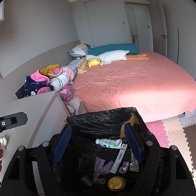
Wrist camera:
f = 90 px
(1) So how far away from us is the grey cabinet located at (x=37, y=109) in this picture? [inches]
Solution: around 14.0 in
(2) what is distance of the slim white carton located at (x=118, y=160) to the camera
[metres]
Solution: around 0.357 m
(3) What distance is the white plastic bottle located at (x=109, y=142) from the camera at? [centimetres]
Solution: around 42.8 cm
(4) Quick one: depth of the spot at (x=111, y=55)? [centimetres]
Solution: around 141.0 cm
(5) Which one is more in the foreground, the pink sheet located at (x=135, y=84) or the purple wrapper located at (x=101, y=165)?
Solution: the purple wrapper
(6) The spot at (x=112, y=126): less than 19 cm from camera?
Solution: nope
